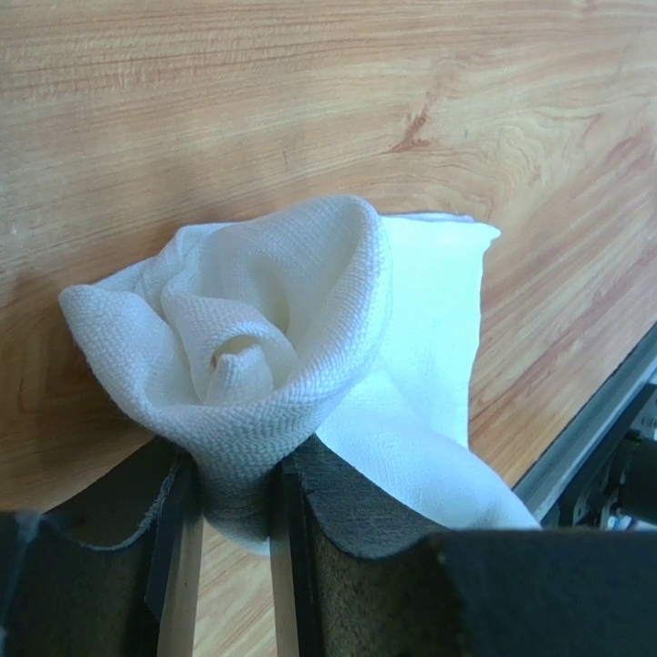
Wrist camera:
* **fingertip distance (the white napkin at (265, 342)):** 4.2 cm
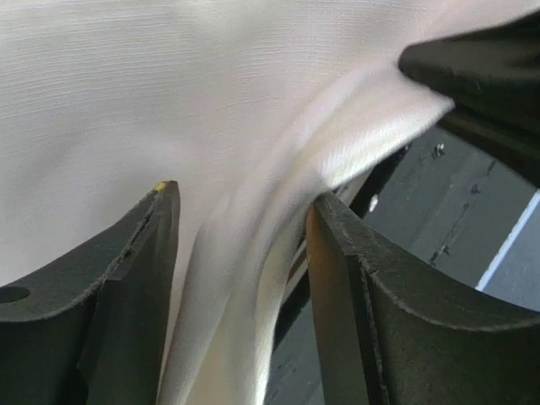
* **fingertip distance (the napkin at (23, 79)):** 6.7 cm
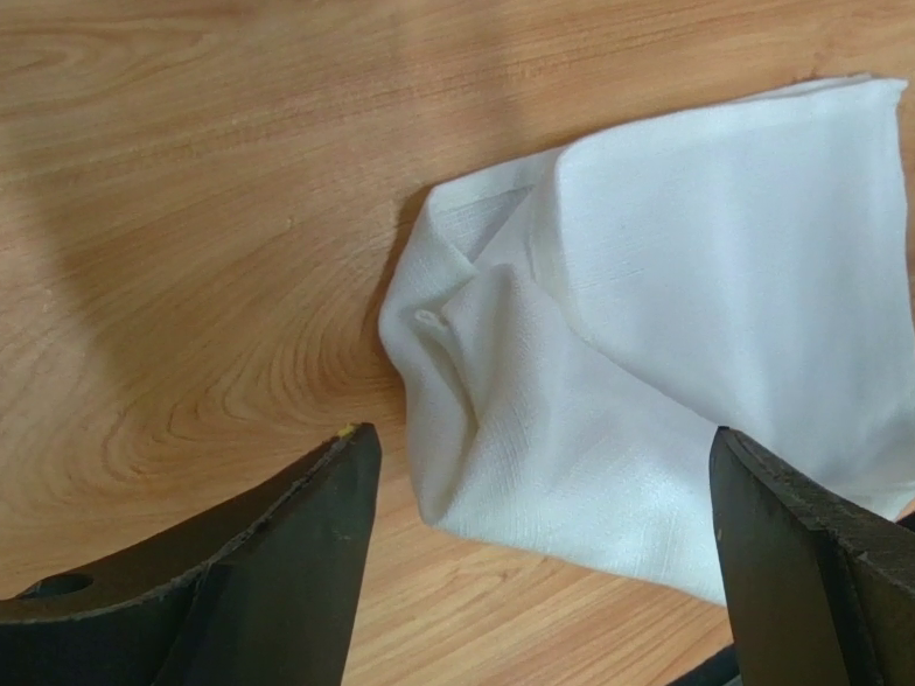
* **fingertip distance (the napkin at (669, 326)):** 12.2 cm
